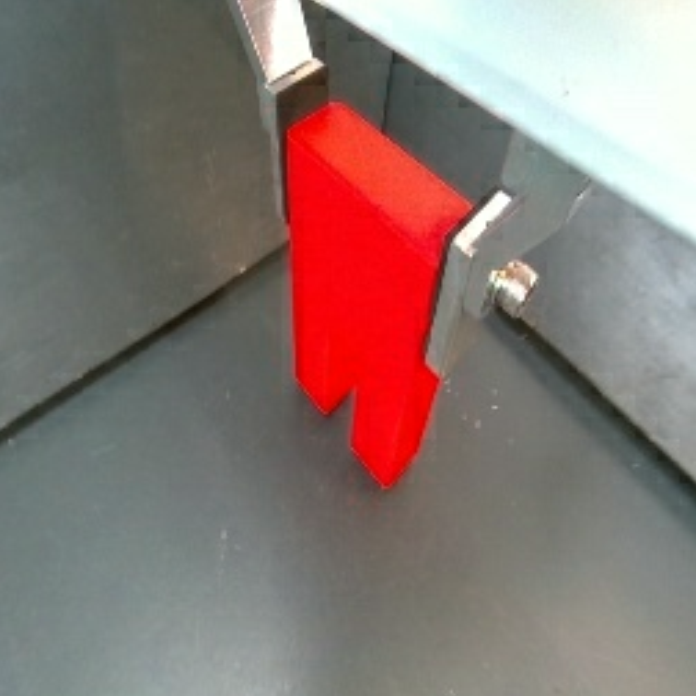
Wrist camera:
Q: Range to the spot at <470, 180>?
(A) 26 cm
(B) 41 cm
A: A
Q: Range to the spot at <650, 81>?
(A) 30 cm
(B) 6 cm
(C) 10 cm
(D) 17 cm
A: B
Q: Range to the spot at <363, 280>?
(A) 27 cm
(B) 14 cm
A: B
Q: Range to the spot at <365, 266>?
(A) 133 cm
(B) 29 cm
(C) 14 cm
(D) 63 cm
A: C
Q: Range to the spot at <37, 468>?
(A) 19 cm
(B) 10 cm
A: A
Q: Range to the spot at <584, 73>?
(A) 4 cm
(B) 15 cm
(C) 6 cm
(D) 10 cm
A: C
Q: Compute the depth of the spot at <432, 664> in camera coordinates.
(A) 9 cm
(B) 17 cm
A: B
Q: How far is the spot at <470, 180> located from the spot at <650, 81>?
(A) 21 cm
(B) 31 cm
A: A
